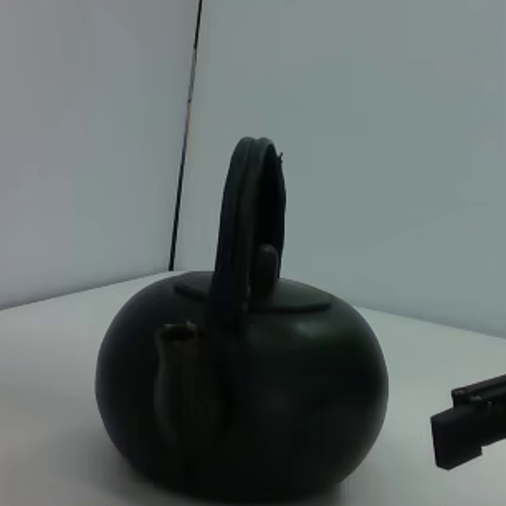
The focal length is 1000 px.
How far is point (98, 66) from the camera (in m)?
0.784
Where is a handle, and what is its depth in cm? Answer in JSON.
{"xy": [253, 190], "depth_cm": 42.6}
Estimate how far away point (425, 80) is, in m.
0.832
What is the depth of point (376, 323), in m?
0.831
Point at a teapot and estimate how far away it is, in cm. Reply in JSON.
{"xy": [243, 384], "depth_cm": 41.2}
